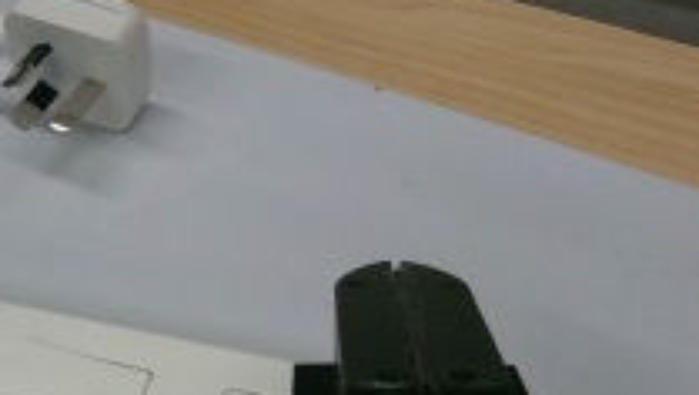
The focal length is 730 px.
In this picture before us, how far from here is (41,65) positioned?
0.206m

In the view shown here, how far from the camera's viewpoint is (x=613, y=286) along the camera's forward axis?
0.173m

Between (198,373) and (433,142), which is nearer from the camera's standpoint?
(198,373)

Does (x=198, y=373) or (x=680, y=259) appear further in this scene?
(x=680, y=259)

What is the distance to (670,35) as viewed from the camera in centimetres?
132.1

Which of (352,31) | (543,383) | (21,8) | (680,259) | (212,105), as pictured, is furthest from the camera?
(352,31)

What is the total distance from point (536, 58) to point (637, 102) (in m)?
0.040

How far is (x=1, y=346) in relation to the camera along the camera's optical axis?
13.7 centimetres

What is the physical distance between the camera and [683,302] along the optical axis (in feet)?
0.554

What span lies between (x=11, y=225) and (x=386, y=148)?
10.5 cm

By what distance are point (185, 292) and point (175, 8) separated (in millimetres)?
167

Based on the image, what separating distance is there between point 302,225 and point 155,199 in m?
0.043

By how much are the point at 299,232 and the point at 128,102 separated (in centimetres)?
6.7

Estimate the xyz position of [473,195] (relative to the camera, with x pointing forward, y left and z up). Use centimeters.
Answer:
(19.6, -3.3, 0.0)

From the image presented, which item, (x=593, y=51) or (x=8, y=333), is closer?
(x=8, y=333)

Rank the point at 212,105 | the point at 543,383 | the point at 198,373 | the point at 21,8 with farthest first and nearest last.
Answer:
the point at 212,105 > the point at 21,8 > the point at 543,383 > the point at 198,373

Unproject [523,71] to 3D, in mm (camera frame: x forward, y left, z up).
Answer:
(268, -62, 44)

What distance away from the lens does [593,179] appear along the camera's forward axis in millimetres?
199

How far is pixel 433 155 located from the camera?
208 millimetres

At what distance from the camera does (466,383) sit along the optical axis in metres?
0.073

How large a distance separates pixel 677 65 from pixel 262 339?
188 mm

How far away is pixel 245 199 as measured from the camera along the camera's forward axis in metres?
0.198

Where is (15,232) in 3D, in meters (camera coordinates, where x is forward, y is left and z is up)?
(0.193, 0.090, -0.010)
